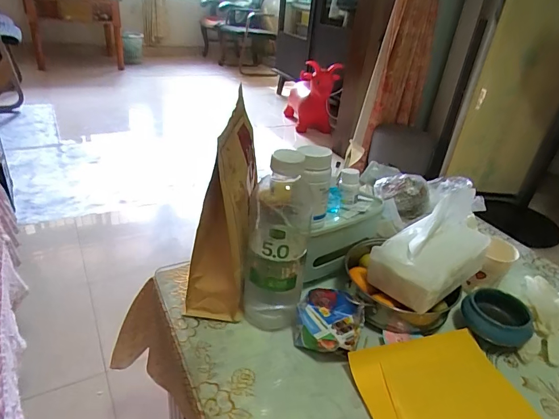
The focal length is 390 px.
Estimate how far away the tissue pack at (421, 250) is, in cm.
56.7
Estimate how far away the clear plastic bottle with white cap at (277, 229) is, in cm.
52.3
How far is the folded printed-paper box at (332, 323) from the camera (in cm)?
54.2
